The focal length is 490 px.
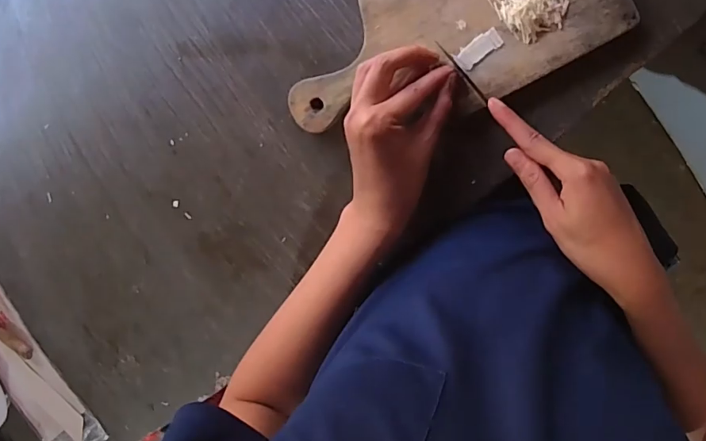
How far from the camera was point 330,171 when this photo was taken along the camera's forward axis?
471 millimetres

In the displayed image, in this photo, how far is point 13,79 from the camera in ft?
1.902

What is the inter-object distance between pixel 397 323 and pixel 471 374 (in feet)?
0.257

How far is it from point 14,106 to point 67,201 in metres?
0.180

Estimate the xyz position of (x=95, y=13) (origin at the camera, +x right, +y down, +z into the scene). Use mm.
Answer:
(-330, -244, 506)

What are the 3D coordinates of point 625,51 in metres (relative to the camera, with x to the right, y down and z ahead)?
(0.241, -0.149, 0.366)

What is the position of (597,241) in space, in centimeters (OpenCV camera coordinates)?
(17.3, 1.8, 31.8)

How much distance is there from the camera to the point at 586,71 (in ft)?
1.246

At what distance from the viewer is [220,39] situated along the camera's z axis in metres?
0.468

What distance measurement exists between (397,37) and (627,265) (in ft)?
0.890

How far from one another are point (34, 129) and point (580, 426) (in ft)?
2.382

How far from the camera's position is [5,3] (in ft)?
1.809

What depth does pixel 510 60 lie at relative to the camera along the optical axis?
0.386m

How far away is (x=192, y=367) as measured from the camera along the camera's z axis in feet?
1.990

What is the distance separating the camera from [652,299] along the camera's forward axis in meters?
0.312

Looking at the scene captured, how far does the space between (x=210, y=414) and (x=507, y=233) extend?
0.963 ft

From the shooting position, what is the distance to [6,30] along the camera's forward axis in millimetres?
562
